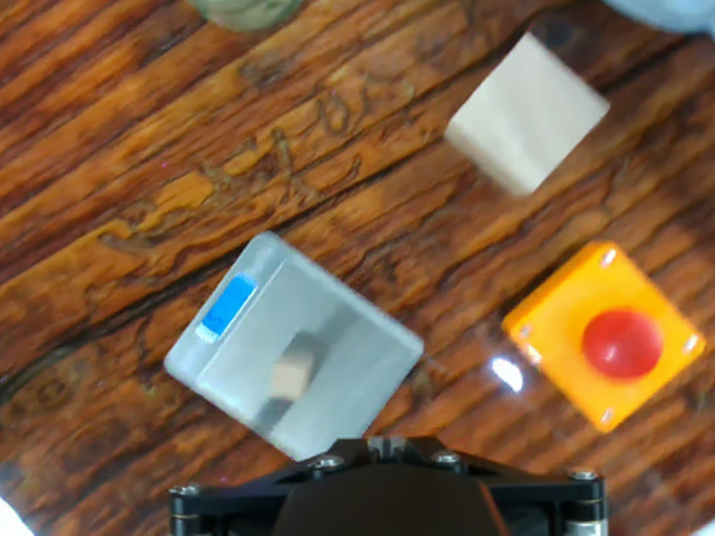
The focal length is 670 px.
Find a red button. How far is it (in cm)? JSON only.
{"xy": [621, 341], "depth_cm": 33.6}
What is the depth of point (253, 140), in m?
0.416
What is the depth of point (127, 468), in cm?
42.9
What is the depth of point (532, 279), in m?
0.421
